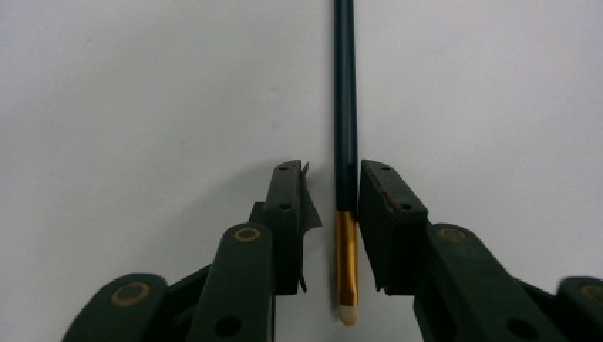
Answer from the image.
The camera sees the spot at pixel (303, 64) at a depth of 10.8cm.
The camera sees the spot at pixel (583, 255) at a depth of 12.1cm.
The camera sees the spot at pixel (162, 272) at a depth of 11.2cm.
